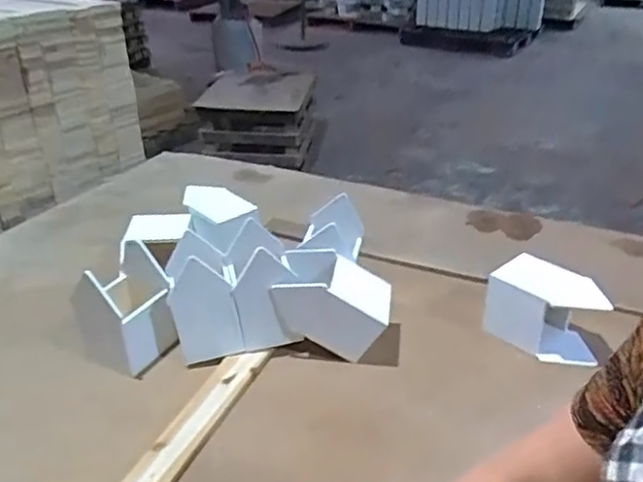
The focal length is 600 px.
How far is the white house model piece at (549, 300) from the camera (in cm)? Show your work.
Edges: (483, 317), (597, 362)
Real size ≈ 16.6 cm
Size in the image = √((597 − 483)² + (362 − 317)²) = 123 px
Depth = focal length × real size ÷ size in the image = 600 × 16.6 ÷ 123 = 81.0 cm
